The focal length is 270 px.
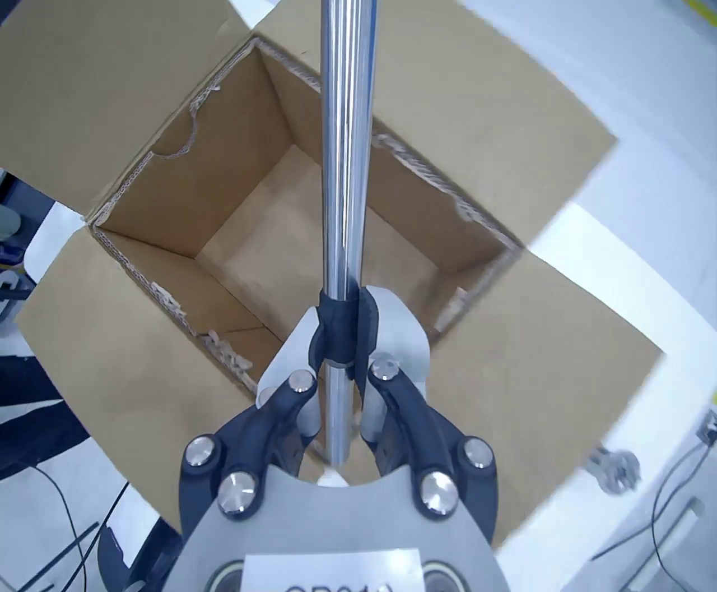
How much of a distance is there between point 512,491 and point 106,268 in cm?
36.3

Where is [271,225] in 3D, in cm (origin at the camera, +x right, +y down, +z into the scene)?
(-11.2, -9.5, 38.0)

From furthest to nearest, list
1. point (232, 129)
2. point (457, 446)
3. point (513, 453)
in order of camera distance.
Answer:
point (232, 129), point (513, 453), point (457, 446)

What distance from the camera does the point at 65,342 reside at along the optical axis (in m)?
0.219

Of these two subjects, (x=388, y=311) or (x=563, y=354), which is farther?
(x=563, y=354)

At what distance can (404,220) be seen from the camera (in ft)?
1.036

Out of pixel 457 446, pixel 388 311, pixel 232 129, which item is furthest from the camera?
pixel 232 129

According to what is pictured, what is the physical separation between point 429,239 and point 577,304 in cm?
15.6

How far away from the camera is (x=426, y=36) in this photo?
8.41 inches

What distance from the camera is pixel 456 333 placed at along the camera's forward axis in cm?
20.8

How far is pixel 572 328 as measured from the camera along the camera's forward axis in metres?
0.191

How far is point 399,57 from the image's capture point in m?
0.216

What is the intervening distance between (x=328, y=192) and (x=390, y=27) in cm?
23.0

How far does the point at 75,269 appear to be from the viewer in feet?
0.742

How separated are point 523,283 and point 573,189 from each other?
0.289 ft

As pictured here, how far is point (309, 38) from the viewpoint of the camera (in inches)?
8.86

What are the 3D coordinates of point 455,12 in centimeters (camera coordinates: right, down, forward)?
(9.1, -24.4, 21.2)

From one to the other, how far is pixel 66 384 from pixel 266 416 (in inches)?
10.35

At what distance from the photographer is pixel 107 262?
0.744ft

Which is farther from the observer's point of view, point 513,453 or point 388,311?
point 513,453

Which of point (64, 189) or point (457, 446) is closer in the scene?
point (457, 446)

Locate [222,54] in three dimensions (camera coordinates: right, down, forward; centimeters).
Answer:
(-11.4, -21.4, 22.7)

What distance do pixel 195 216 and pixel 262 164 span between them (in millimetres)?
112
